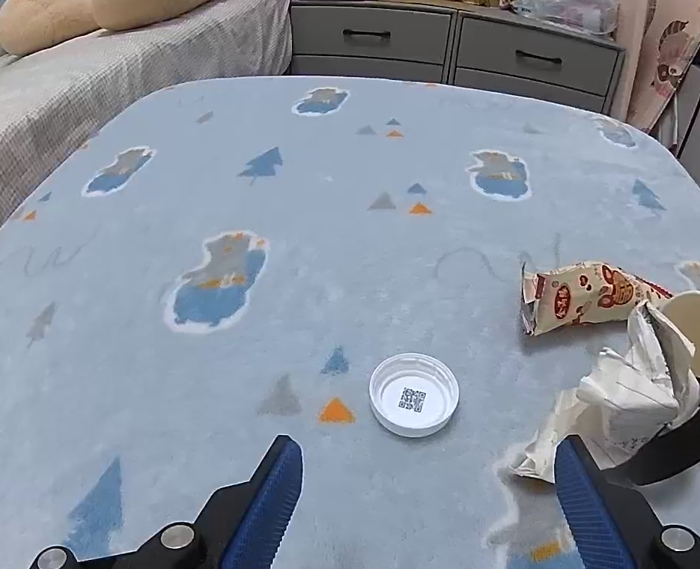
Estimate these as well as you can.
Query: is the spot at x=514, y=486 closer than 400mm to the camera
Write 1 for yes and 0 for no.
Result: 1
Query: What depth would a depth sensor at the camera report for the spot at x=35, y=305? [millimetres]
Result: 264mm
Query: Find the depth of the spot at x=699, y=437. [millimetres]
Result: 134mm
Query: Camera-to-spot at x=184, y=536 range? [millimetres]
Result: 74mm
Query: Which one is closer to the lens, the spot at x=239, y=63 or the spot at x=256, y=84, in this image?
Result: the spot at x=256, y=84
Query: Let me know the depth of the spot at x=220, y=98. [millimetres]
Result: 511mm
